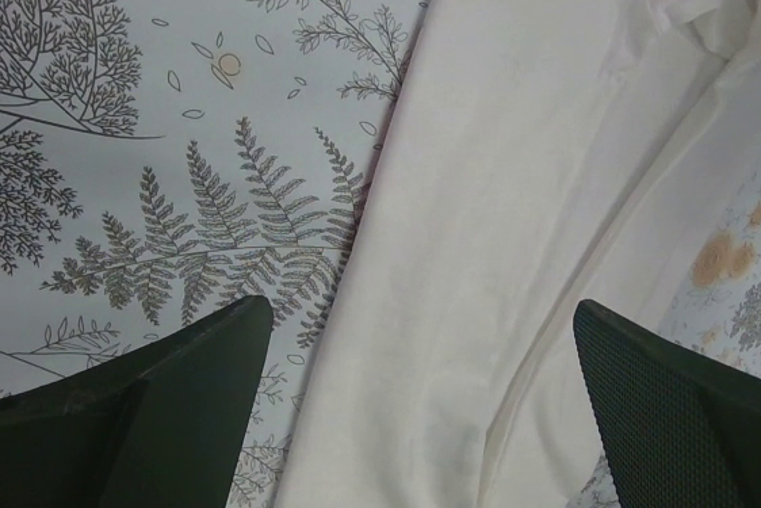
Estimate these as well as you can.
Still short of the fabric at (447, 443) after the jaws advance 5 cm straight ahead?
Options: Yes | No
No
How far should the hand move laterally to line up with the fabric at (447, 443), in cm?
right 1.6 cm
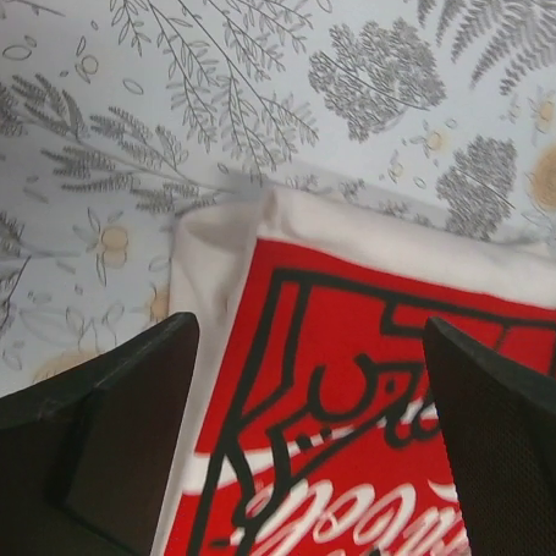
Still short of the cloth at (313, 293) after the jaws advance 10 cm straight ahead?
Options: No | Yes
No
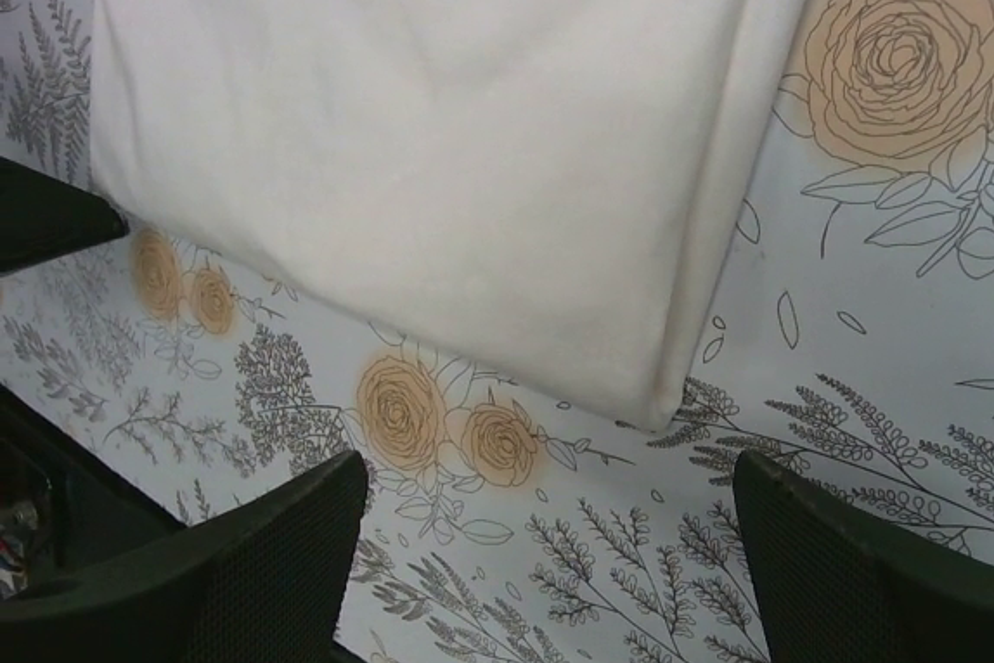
Still short of the fabric at (490, 153) after the jaws advance 12 cm straight ahead?
Options: No | Yes
No
